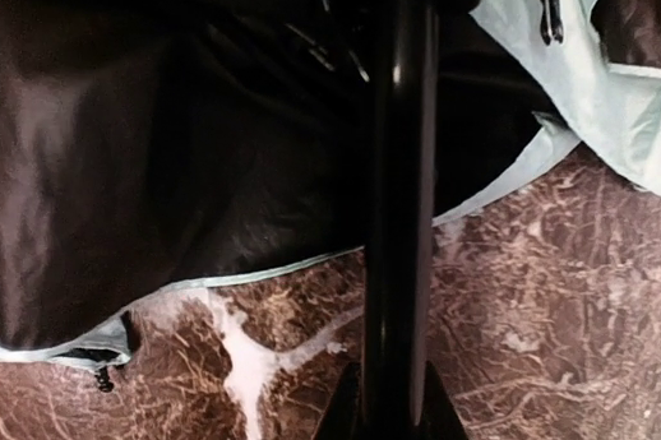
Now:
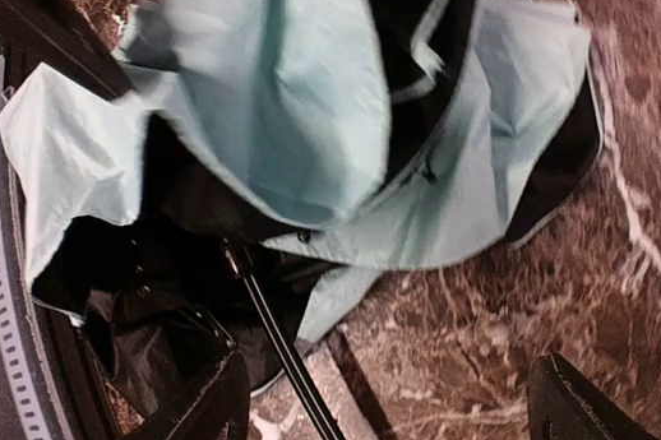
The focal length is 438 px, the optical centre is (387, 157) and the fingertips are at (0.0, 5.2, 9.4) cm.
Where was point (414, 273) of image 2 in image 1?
[580, 173]
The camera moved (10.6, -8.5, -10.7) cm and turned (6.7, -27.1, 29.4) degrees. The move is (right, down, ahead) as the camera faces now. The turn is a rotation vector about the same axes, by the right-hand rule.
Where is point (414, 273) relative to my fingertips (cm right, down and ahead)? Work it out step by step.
Same point in image 1: (580, 173)
Lens distortion: noticeable, but triangulation still works here
Without the rotation = (580, 173) rotated by (-6.7, 27.1, -29.4) degrees = (899, 34)
Disparity in x = 899 − 414 = 485 px
Pixels from centre = 899 − 387 = 512 px
Depth = (focal length × move right − pixels from centre × move ahead) ÷ disparity = (438 × 10.6 − 512 × (-10.7)) ÷ 485 = (4642.8 − (-5478.4)) ÷ 485 = 10121.2 ÷ 485 = 20.9 cm
Right of the camera = (x − centre x) × depth ÷ focal length = (414 − 387) × 20.9 ÷ 438 = 1.3 cm
Down from the camera = (y − centre y) × depth ÷ focal length = (273 − 157) × 20.9 ÷ 438 = 5.5 cm
From the fingertips = (right, down, depth) − fingertips = (1.3, 5.5, 20.9) − (0.0, 5.2, 9.4) = (1.3, 0.3, 11.5) cm
Is that point where the fingertips would close? no
